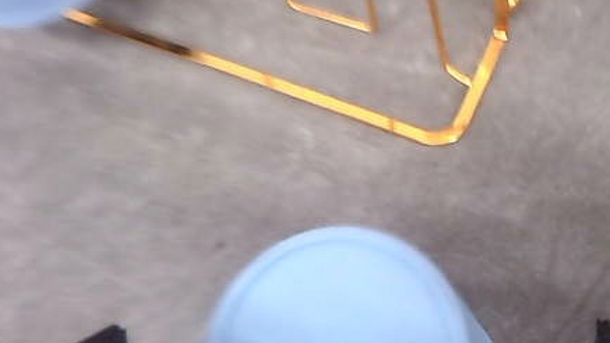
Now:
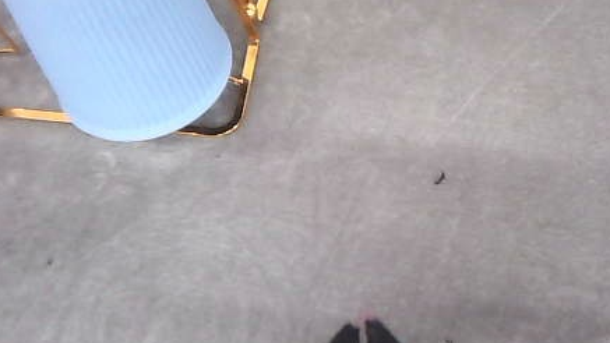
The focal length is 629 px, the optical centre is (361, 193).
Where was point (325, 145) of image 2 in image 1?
[576, 184]
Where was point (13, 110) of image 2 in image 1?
[205, 56]
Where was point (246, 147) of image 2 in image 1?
[471, 162]
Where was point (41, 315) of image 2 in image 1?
[200, 308]
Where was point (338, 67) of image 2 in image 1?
[609, 85]
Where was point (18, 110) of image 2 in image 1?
[216, 58]
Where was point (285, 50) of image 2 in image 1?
[541, 49]
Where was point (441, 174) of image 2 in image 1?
out of view
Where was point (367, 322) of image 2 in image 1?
out of view
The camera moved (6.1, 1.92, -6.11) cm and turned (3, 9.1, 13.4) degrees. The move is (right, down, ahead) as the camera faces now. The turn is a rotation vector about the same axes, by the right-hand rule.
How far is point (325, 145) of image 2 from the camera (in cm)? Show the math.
Match in image 1: (576, 184)
Lens distortion: small
With the camera's turn undone = (576, 184) rotated by (-3, -9.1, -13.4) degrees = (466, 180)
Parallax in x = 466 - 325 = 141 px
Pixels from centre = 466 - 361 = 105 px
Depth = (focal length * move right - pixels from centre * move ahead) / parallax = (629 * 6.1 - 105 * (-6.11)) / 141 = (3836.9 - (-641.55)) / 141 = 4478.45 / 141 = 31.8 cm
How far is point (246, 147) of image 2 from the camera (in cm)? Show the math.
Match in image 1: (471, 162)
Lens distortion: small
With the camera's turn undone = (471, 162) rotated by (-3, -9.1, -13.4) degrees = (365, 182)
Parallax in x = 365 - 246 = 119 px
Pixels from centre = 365 - 361 = 4 px
Depth = (focal length * move right - pixels from centre * move ahead) / parallax = (629 * 6.1 - 4 * (-6.11)) / 119 = (3836.9 - (-24.44)) / 119 = 3861.34 / 119 = 32.4 cm
